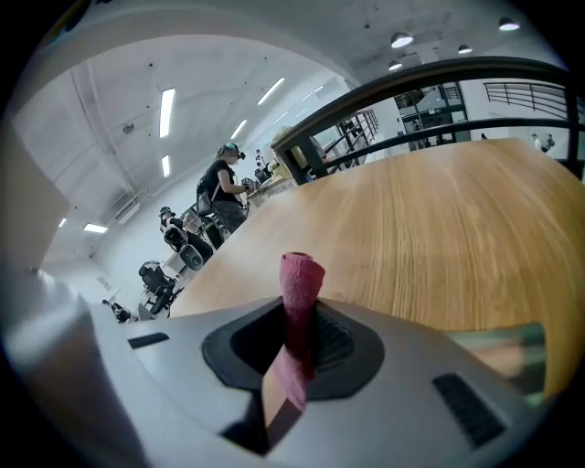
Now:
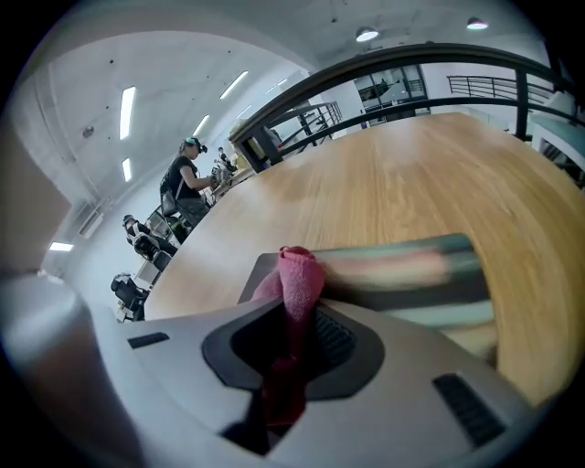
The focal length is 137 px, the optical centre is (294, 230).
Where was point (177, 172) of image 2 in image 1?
[215, 175]
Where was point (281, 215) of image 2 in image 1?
[344, 255]
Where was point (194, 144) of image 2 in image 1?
[233, 150]
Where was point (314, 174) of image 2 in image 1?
[378, 203]
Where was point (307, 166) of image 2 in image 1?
[365, 190]
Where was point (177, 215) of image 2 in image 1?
[211, 215]
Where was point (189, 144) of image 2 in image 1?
[228, 149]
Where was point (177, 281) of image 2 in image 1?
[210, 298]
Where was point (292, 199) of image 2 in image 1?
[356, 235]
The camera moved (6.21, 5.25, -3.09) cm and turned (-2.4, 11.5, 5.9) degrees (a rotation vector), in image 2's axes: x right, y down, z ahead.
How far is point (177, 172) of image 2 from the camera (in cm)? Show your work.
In image 1: (215, 175)
Lens distortion: too large to triangulate
Estimated depth ~ 103.6 cm
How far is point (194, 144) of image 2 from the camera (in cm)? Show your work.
In image 1: (233, 150)
Lens distortion: too large to triangulate
Estimated depth ~ 115.6 cm
